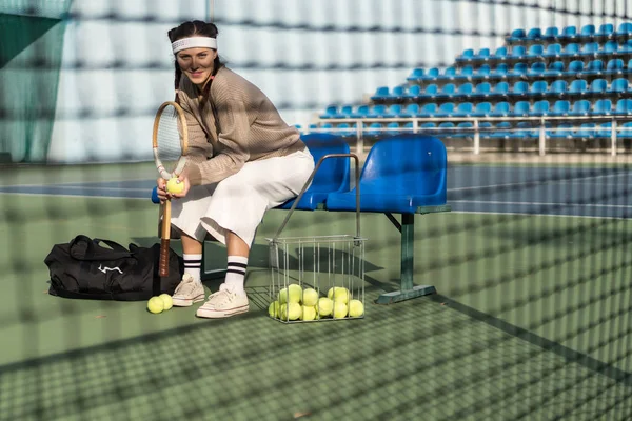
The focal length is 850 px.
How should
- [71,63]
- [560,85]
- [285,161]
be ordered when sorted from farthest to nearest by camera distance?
[560,85]
[285,161]
[71,63]

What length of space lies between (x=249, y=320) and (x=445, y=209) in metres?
1.09

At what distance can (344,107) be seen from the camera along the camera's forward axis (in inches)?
99.7

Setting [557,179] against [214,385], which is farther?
[557,179]

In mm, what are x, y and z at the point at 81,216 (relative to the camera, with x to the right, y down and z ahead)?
(-2161, 53, 7809)

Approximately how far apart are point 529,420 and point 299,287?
1.47m

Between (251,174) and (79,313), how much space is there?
0.97 meters

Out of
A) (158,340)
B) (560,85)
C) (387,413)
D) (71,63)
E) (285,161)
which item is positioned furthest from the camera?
(560,85)

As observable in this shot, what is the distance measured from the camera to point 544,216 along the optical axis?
7.08 metres

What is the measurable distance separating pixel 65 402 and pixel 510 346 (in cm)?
155

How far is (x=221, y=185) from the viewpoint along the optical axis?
11.9 feet

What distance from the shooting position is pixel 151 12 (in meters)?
1.89

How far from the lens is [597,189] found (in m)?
9.75

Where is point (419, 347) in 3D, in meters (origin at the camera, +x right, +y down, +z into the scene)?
(0.38, 0.50, 3.09)

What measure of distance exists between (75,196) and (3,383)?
7363 millimetres

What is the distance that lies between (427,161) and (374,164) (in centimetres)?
41

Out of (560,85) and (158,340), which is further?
(560,85)

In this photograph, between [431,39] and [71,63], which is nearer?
[71,63]

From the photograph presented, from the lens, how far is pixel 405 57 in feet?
8.17

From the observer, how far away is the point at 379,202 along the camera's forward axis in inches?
153

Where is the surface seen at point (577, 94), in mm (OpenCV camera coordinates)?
(4493, -1998, 14539)

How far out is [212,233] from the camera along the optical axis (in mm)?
3711

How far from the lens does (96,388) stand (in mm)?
2623
